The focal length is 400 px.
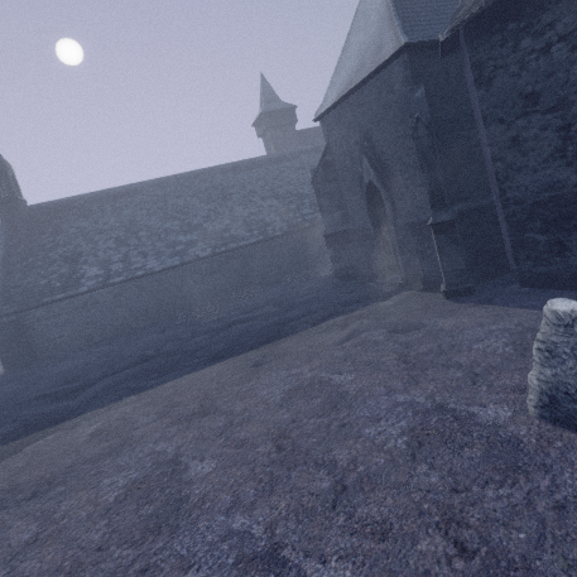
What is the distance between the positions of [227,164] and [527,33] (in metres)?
24.8

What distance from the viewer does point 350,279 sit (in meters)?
18.8

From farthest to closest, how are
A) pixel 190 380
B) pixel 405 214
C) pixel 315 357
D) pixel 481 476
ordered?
pixel 405 214 → pixel 190 380 → pixel 315 357 → pixel 481 476

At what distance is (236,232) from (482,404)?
21.2 m

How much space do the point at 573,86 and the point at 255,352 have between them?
10325mm

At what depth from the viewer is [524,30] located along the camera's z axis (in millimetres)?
8479

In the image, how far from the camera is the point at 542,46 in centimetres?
825

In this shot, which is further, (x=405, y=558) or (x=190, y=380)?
(x=190, y=380)

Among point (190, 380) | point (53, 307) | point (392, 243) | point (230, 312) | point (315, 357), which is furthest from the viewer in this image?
point (53, 307)

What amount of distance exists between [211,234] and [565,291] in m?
20.1

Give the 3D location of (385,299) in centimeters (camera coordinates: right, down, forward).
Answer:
(341, 35, 1400)

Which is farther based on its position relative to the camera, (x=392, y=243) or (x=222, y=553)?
(x=392, y=243)

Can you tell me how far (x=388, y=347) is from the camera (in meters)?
9.65

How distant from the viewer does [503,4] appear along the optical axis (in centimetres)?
872

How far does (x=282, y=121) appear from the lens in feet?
141

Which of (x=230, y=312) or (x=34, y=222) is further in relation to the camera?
(x=34, y=222)

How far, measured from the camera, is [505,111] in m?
9.62

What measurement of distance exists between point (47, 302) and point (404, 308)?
62.7 feet

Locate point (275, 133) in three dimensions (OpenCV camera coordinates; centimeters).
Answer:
(-133, -1702, 4299)

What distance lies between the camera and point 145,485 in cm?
701

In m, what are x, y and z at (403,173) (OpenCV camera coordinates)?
(3.96, -3.98, 13.46)

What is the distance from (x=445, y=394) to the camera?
6872 mm

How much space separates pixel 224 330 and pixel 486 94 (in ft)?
40.4
